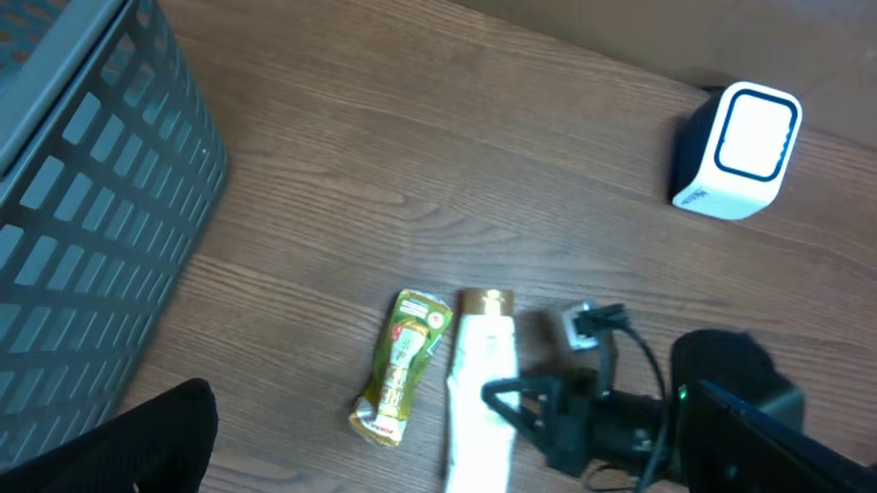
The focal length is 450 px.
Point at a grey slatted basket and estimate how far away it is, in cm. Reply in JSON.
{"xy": [114, 159], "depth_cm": 25.3}
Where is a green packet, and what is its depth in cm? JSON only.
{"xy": [421, 315], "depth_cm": 40.2}
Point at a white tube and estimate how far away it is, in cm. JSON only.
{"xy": [485, 358], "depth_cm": 40.8}
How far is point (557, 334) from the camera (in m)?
0.461
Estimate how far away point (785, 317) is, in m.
0.496
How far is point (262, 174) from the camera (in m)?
0.460
